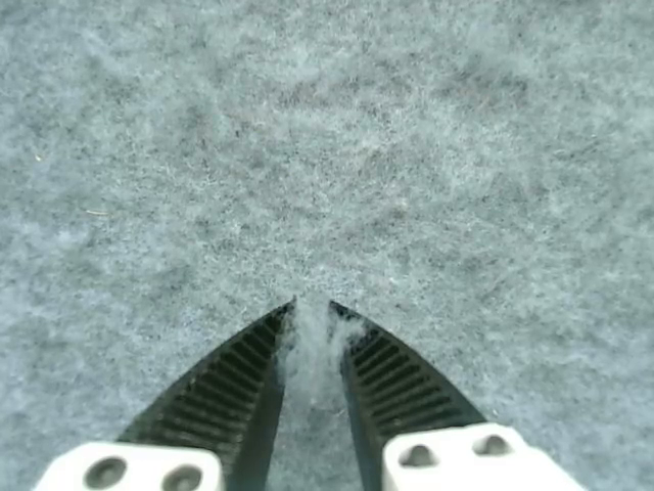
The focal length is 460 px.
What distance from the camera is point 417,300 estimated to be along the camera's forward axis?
140 mm

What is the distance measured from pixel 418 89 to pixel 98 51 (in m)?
0.103

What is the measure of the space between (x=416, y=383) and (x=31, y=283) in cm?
12.0

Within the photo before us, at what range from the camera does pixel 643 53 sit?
14.6 cm

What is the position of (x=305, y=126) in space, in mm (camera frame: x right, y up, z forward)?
(-7, 37, 146)

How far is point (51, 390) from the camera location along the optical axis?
13.9cm

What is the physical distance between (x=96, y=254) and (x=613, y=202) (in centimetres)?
16.0

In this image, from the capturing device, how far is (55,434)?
138 millimetres

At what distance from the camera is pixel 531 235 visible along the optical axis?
0.142 metres

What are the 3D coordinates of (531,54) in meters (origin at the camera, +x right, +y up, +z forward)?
(0.065, 0.060, 0.147)

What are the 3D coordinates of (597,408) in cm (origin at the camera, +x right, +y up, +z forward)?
(8.0, -4.8, 13.7)

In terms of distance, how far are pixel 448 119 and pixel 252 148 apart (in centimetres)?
6.2

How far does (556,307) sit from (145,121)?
5.48 inches

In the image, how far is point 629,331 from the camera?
0.455 feet

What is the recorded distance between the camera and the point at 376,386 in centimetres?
9.8

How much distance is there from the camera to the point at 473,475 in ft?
0.225

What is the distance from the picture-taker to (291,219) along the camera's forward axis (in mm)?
143

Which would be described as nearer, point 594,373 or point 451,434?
point 451,434

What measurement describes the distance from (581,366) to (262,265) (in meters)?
0.100

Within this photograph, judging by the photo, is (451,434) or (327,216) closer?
(451,434)
